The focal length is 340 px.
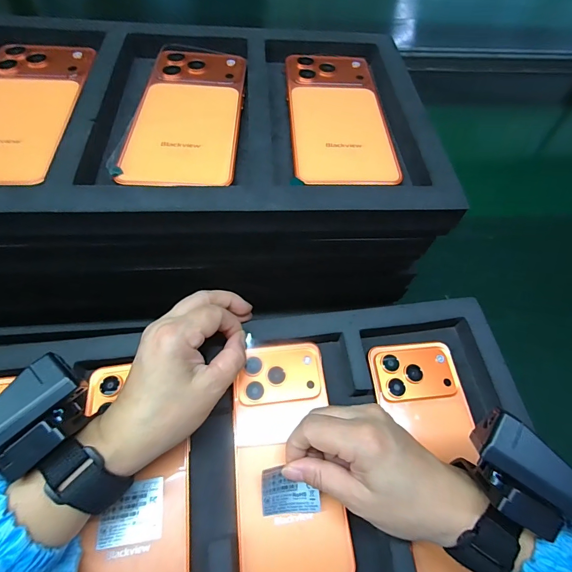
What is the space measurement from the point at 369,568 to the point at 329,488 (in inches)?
2.76

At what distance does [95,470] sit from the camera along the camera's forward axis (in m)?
0.200

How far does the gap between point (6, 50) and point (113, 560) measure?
0.386 metres

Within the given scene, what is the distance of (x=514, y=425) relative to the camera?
196 mm

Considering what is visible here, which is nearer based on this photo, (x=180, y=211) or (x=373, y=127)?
(x=180, y=211)

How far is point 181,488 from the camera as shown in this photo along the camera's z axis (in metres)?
0.254

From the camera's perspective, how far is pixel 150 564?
0.233 meters

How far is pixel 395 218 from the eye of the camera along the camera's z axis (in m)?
0.217

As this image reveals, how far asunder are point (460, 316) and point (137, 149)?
296mm

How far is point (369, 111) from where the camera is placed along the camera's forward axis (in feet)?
0.885

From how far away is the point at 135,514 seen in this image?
24.4cm

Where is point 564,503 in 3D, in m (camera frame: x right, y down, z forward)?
(0.149, 0.115, 0.182)

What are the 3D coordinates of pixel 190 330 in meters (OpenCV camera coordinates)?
(-0.062, 0.028, 0.228)

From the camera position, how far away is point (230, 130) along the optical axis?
0.825 feet

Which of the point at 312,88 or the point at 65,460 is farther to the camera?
the point at 312,88

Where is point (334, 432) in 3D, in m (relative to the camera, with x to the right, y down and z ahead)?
(0.031, 0.092, 0.219)

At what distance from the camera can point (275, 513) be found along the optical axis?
0.244 metres

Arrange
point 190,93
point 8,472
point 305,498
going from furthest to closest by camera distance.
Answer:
point 190,93 > point 305,498 > point 8,472

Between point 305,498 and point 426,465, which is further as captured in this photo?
point 305,498

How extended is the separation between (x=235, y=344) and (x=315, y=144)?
0.157 m

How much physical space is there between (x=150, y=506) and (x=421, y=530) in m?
0.178

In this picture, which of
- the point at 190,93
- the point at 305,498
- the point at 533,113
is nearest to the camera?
the point at 305,498

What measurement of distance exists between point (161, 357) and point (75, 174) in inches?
4.74
